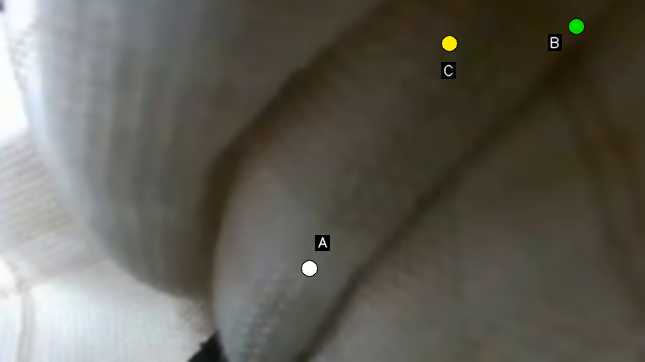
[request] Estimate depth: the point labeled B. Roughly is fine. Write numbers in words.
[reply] fifty-five millimetres
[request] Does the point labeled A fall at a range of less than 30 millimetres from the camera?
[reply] no
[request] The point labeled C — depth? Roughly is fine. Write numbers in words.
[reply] fifty-six millimetres
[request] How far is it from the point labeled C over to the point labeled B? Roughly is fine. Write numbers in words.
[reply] twelve millimetres
